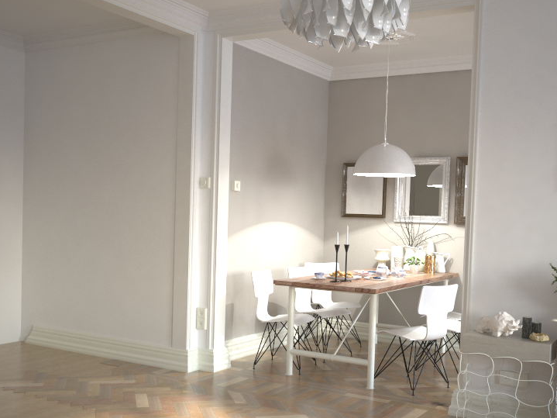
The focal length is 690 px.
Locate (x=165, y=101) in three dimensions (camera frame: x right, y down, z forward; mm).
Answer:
(-900, -848, 5515)

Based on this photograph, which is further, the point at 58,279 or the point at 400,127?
the point at 400,127

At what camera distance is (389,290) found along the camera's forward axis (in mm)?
5047

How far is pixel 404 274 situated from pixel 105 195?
2.63m

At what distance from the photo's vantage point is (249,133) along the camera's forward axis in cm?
604

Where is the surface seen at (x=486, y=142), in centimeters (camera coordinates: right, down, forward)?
(130, -41, 432)

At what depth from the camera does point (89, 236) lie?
593 cm

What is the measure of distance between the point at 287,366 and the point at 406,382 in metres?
0.92

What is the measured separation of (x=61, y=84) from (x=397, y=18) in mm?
4903

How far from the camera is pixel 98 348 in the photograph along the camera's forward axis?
581cm

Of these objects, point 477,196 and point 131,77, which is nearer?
point 477,196

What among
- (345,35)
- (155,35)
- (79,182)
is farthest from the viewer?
(79,182)

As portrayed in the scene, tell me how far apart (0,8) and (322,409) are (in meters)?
3.90

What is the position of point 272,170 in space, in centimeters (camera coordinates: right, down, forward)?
(-6, -36, 638)

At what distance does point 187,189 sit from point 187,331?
111 cm

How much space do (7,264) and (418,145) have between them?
4.05 meters

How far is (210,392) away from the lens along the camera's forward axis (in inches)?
187

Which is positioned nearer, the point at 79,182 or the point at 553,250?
the point at 553,250

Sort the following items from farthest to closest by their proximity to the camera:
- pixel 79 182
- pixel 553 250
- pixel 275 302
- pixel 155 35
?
pixel 275 302 → pixel 79 182 → pixel 155 35 → pixel 553 250

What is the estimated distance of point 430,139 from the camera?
264 inches

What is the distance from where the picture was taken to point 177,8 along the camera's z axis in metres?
5.11

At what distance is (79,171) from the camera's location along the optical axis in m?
6.01

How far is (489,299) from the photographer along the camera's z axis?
4.29 metres
